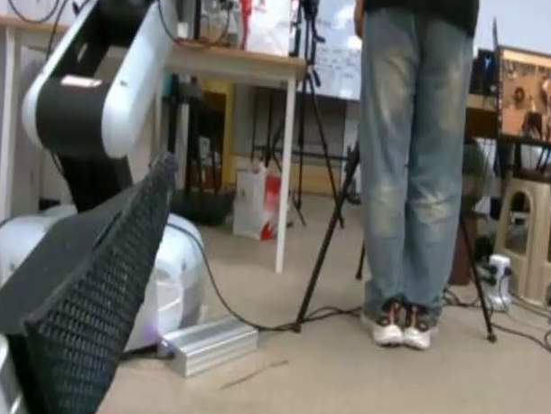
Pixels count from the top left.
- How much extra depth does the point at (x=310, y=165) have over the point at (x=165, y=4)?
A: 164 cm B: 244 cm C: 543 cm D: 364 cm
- B
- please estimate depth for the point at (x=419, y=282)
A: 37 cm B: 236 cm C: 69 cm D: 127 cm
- D
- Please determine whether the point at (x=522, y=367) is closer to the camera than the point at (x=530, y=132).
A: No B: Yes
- B
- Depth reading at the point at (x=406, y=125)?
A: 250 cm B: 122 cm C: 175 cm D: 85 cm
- B
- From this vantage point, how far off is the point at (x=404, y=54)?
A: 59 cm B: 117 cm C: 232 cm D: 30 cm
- B
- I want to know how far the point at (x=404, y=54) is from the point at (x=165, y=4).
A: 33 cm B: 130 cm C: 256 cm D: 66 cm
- D
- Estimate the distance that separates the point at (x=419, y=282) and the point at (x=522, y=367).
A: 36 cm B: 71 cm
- A
